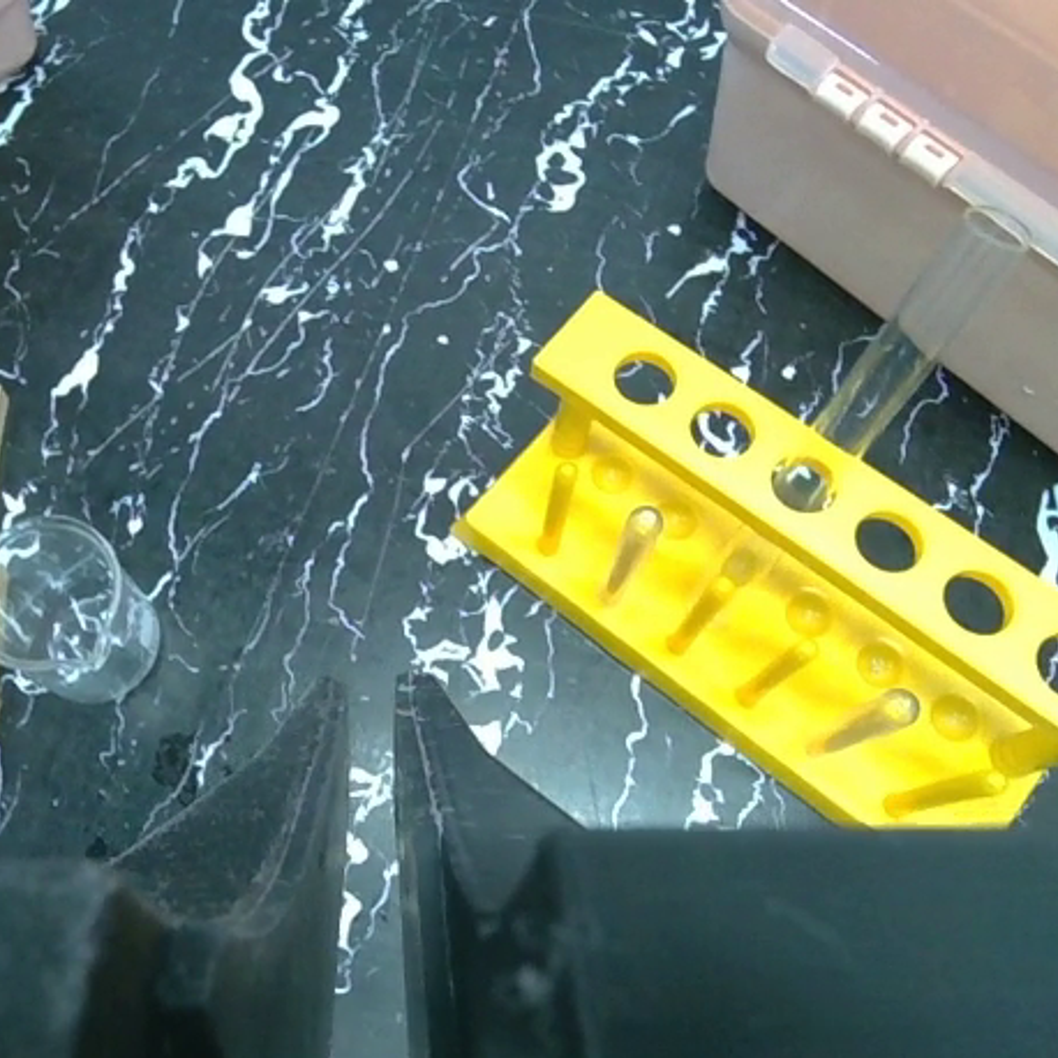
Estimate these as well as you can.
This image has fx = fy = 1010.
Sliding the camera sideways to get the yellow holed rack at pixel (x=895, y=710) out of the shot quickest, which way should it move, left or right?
left
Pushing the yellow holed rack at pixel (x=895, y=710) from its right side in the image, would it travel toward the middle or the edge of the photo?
the middle
